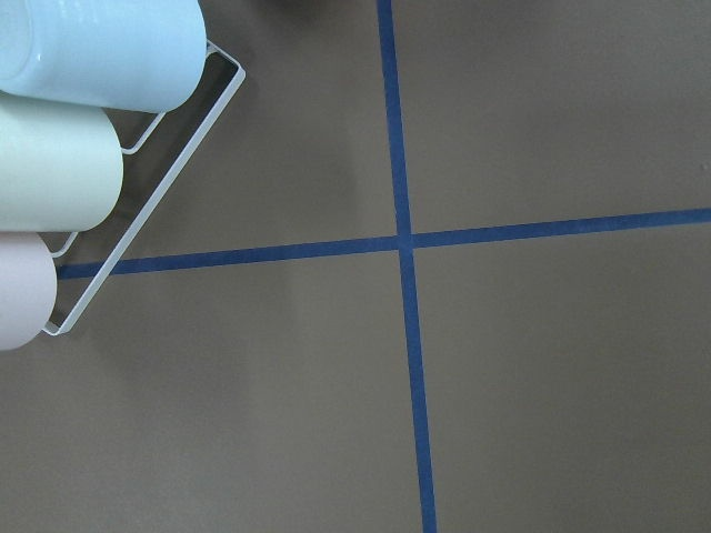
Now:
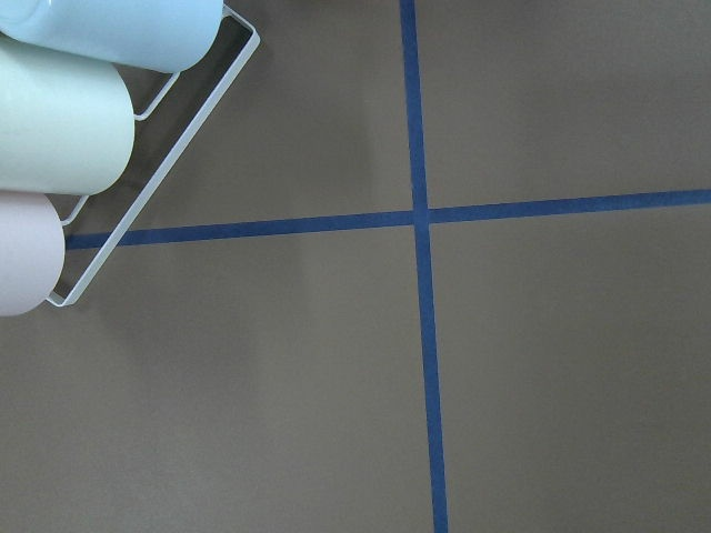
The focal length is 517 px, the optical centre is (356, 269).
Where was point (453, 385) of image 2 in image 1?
[440, 406]
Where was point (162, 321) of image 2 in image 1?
[155, 347]
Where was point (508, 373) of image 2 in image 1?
[492, 393]
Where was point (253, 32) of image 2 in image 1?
[239, 68]
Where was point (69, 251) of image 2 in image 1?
[62, 281]
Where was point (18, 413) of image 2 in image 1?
[14, 440]
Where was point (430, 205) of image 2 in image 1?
[413, 231]
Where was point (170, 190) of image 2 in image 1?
[161, 220]
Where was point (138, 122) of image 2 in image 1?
[127, 157]
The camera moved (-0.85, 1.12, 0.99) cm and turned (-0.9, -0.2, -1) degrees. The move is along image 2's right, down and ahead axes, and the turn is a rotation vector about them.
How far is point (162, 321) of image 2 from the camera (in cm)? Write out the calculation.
Same point in image 1: (155, 347)
Lens distortion: small
Corrected for the turn = (155, 347) rotated by (0.9, 0.2, 1) degrees = (156, 335)
Disparity in y = 335 - 321 = 14 px
Pixels from centre = 335 - 269 = 66 px
Depth = (focal length * move down - pixels from centre * move ahead) / disparity = (517 * 1.12 - 66 * 0.99) / 14 = (579.04 - 65.34) / 14 = 513.7 / 14 = 36.7 cm
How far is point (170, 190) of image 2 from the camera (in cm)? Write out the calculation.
Same point in image 1: (161, 220)
Lens distortion: small
Corrected for the turn = (161, 220) rotated by (0.9, 0.2, 1) degrees = (164, 208)
Disparity in y = 208 - 190 = 18 px
Pixels from centre = 208 - 269 = -61 px
Depth = (focal length * move down - pixels from centre * move ahead) / disparity = (517 * 1.12 - (-61) * 0.99) / 18 = (579.04 - (-60.39)) / 18 = 639.43 / 18 = 35.5 cm
